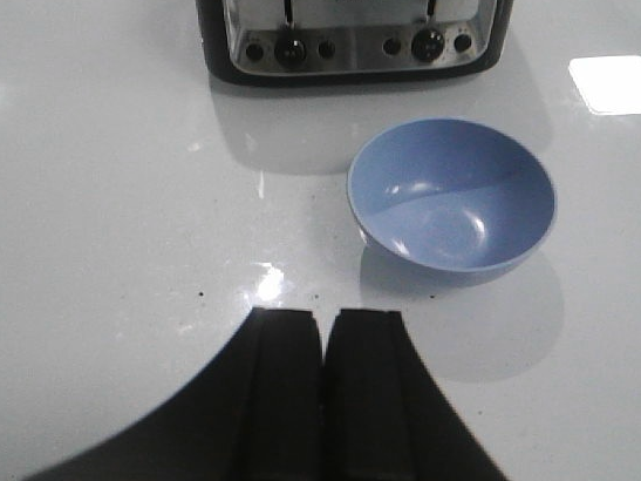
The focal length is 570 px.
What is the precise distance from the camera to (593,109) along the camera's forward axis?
506mm

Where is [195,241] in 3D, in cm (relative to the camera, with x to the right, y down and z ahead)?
(-9.3, 0.0, 42.7)

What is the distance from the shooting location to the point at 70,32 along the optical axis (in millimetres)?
592

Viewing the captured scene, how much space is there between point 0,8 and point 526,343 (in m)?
0.624

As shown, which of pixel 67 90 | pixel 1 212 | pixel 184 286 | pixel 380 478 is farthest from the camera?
pixel 67 90

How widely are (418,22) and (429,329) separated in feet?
0.849

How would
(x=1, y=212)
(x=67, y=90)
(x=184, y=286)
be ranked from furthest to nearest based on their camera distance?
(x=67, y=90)
(x=1, y=212)
(x=184, y=286)

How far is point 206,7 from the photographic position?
1.517 ft

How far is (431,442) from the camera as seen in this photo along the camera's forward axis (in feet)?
0.254

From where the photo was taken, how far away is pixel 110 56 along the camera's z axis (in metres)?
0.565

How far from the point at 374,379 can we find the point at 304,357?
0.013m

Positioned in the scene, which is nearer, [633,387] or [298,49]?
[633,387]

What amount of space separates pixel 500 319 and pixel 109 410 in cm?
25.3

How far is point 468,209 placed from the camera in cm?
43.0

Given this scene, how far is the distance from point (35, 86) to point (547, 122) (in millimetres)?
467

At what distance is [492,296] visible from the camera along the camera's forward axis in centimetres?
39.5

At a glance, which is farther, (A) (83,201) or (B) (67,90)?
(B) (67,90)

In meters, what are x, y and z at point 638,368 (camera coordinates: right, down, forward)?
(0.197, 0.079, 0.359)

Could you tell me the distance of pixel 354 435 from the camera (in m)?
0.079

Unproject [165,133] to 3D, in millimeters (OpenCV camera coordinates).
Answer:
(-134, -93, 499)

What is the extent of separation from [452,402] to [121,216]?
0.904 ft

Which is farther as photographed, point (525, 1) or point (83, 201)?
point (525, 1)

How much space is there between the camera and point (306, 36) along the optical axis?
18.83 inches
